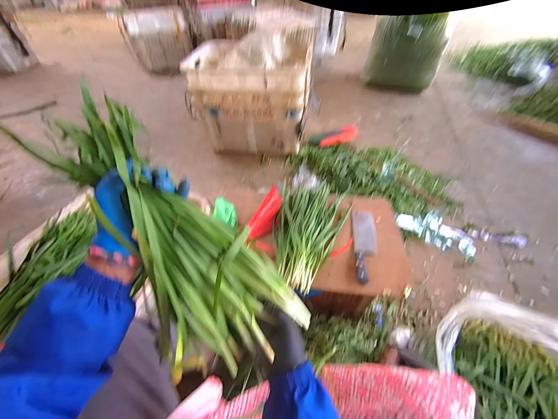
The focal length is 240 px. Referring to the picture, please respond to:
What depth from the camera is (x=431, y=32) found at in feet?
5.606

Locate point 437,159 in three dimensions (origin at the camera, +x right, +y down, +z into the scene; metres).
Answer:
(0.981, -0.310, 1.467)

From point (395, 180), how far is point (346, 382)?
94.2cm

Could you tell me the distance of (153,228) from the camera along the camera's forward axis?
0.297 meters

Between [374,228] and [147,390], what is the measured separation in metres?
0.702

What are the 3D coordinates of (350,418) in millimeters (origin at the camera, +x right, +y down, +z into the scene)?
(122, 356, 406)

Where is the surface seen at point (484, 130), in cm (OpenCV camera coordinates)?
(137.9, -52.8, 159.4)

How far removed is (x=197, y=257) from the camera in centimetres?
31.9

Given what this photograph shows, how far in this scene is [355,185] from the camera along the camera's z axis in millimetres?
1167

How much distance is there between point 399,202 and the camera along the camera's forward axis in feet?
3.777

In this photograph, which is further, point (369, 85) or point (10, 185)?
point (369, 85)

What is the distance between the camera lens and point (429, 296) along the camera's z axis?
908 mm

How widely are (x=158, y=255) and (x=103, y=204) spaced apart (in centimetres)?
8.8

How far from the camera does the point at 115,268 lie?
282 mm

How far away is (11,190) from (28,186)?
0.328 feet

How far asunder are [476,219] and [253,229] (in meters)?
1.075

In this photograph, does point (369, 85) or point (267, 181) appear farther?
point (369, 85)

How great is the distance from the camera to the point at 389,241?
73.2 cm

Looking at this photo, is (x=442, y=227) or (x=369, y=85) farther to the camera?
(x=369, y=85)

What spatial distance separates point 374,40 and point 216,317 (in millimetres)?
2368

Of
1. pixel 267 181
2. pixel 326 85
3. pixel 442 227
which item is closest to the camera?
pixel 442 227

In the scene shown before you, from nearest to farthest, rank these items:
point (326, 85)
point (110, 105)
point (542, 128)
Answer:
point (110, 105)
point (542, 128)
point (326, 85)

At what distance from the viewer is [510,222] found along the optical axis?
1110mm
